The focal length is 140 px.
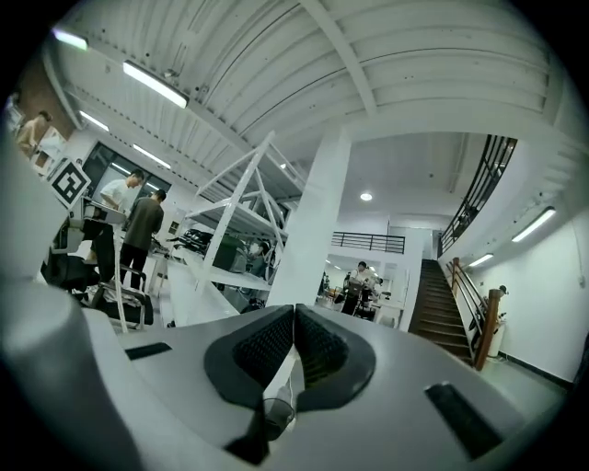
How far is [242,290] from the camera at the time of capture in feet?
10.07

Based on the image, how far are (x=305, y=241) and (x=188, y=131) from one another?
315.4 centimetres

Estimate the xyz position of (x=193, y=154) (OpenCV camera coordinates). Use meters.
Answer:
(-2.427, -1.990, 2.598)

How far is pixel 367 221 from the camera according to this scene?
21.071 ft

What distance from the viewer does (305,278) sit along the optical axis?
34.54 inches

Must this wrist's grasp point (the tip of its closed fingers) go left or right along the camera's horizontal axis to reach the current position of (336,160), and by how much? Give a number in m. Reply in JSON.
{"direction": "right", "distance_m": 0.350}

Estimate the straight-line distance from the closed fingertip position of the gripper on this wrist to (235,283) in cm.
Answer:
74.9

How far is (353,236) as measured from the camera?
652.8 centimetres

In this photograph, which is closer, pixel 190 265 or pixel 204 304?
pixel 190 265

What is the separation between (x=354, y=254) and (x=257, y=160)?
631.9cm

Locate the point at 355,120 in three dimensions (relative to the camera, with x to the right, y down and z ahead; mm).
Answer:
(596, -1166, 1079)

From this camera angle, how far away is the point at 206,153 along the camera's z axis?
8.237 feet

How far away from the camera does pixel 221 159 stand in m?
2.66

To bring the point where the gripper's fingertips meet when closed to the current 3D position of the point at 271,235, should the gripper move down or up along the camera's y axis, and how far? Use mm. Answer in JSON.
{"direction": "up", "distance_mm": 75}

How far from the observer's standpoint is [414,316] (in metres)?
1.59

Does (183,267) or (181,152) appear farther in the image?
(181,152)

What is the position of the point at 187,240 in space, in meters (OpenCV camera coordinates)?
(-1.207, 0.035, 1.329)

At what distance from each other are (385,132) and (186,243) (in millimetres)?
2356

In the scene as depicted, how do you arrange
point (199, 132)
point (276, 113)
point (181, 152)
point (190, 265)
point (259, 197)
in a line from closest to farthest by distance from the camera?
1. point (190, 265)
2. point (259, 197)
3. point (276, 113)
4. point (199, 132)
5. point (181, 152)

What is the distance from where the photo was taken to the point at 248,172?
2.431 feet

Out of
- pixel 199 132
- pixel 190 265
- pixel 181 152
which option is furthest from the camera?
pixel 181 152

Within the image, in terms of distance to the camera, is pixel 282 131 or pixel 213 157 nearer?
pixel 282 131

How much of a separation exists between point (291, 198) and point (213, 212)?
2.425ft

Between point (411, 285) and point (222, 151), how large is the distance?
14.423 ft

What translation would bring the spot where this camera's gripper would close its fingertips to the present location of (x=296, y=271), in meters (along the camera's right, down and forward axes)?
(0.015, 0.167, 0.766)

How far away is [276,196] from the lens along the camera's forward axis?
1.43 meters

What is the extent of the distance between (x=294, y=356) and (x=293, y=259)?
0.69 m
